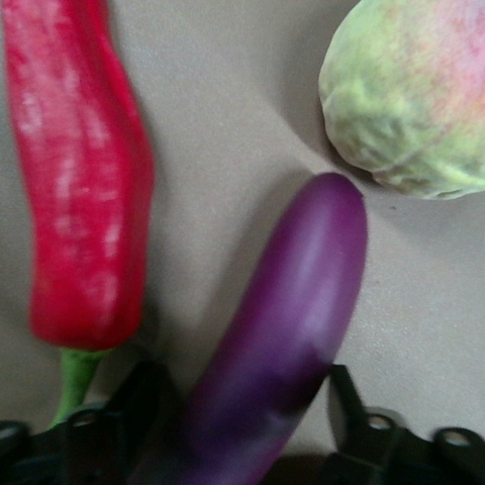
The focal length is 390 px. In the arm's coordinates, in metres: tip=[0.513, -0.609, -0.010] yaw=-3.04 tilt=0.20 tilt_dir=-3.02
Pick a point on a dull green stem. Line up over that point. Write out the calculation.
Dull green stem: pixel (75, 378)
Where the gripper would land: (242, 394)
Error right in the image ≈ -0.057 m
Error up in the image ≈ 0.024 m
Image right, in the arm's axes = (cos(yaw), sin(yaw)) = (cos(-3.04), sin(-3.04)) = (-0.995, -0.101)
Image up, in the arm's axes = (-sin(yaw), cos(yaw)) = (0.101, -0.995)
Move = error right · image right + error up · image up = -0.057 · (-0.995, -0.101) + 0.024 · (0.101, -0.995) = (0.059, -0.018) m
Goal = tip + move = (0.513, -0.609) + (0.059, -0.018) = (0.572, -0.627) m
Distance to move = √(0.059² + (-0.018)²) = 0.062 m
Lined up to begin with (within 0.02 m)? 0.062 ≥ 0.02, so no
